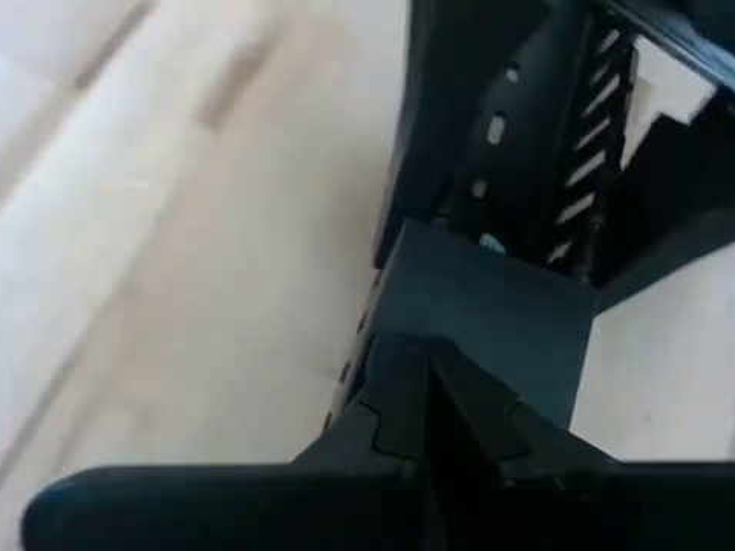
### Relative to the surface at (374,331), how far back does the surface at (686,360) sit? Reply in plain English.
The surface at (686,360) sits 81 mm further back.

